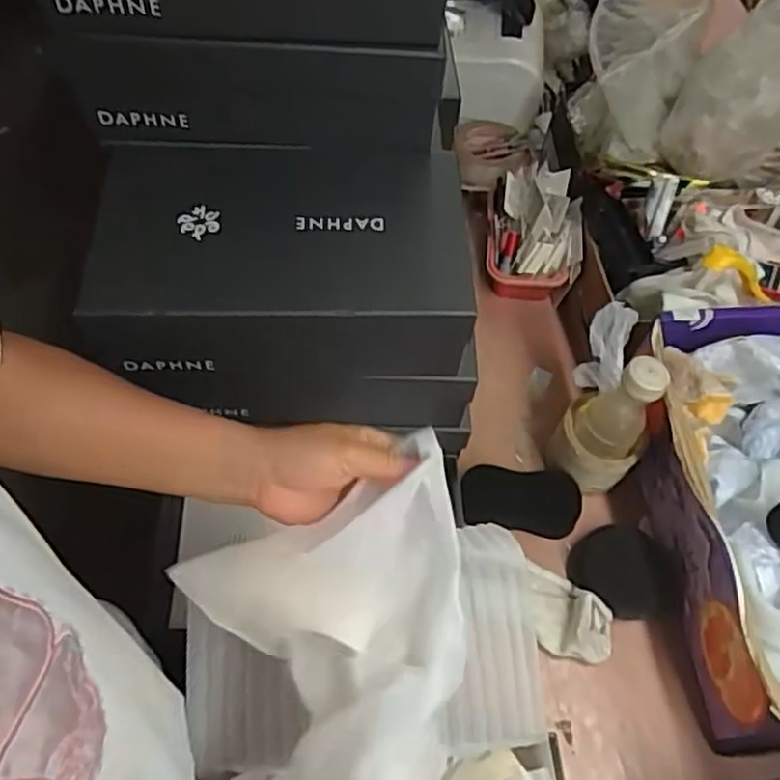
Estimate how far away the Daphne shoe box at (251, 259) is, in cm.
59.7
